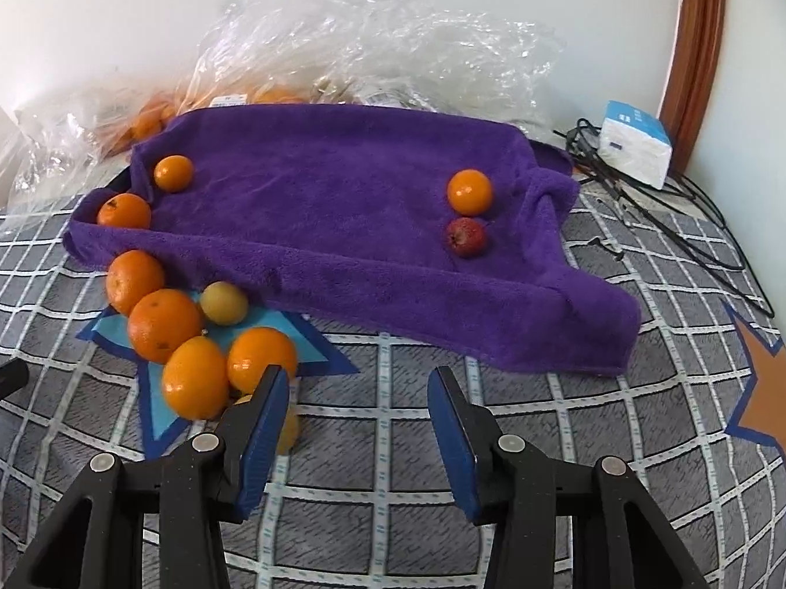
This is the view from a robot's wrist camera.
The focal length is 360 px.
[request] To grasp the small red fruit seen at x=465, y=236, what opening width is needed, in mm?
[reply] around 24 millimeters
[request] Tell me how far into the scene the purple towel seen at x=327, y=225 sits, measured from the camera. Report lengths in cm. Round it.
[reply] around 23 centimeters
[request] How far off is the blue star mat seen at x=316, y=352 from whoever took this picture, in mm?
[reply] around 173 millimeters
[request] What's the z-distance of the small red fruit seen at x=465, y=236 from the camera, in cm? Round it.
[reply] around 20 centimeters
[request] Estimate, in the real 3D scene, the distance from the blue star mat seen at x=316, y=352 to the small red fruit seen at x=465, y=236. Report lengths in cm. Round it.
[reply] around 11 centimeters
